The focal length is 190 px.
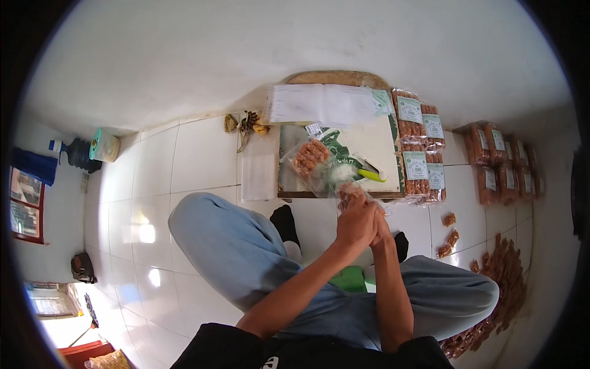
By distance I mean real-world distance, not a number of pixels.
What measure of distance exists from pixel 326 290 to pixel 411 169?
0.460 metres

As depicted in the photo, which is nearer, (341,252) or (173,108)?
(341,252)

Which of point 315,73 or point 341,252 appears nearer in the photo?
point 341,252

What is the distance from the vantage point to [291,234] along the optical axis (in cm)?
67.6

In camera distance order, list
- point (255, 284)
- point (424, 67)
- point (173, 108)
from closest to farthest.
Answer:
point (255, 284) → point (424, 67) → point (173, 108)

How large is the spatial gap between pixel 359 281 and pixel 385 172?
366mm

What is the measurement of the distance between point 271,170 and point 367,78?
510 mm

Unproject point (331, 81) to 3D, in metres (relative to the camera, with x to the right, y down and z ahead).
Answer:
(0.116, -0.378, 0.558)

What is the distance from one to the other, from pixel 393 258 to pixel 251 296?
323mm

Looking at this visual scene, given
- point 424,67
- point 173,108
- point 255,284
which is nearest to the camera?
point 255,284

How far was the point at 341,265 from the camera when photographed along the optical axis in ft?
1.090

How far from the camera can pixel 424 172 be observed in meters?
0.537

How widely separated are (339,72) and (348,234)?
506mm

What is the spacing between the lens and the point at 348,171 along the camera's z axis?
1.805 feet

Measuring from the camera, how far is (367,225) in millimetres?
347

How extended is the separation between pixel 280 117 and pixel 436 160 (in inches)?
24.05

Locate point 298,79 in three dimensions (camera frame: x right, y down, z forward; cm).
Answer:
(0.4, -37.7, 55.5)

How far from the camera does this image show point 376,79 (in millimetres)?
514

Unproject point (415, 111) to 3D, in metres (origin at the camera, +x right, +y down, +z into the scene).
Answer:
(0.416, -0.284, 0.527)

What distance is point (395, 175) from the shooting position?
0.523 m

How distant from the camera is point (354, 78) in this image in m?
0.534

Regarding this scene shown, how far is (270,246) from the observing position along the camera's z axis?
1.282 feet
